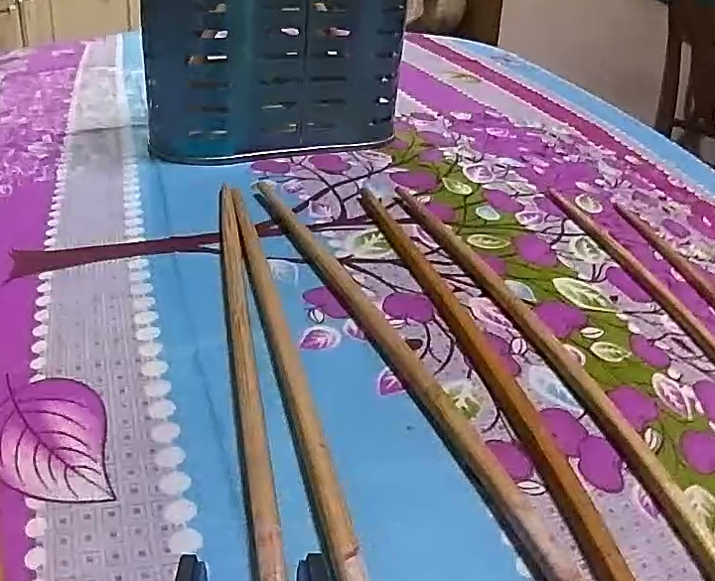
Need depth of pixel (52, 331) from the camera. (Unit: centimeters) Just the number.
18.7
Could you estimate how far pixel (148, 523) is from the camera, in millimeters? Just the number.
132
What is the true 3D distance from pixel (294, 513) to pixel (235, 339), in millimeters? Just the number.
67
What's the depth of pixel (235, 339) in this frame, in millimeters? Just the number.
190
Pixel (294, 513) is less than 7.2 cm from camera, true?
No
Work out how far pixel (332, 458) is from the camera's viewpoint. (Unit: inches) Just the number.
6.2
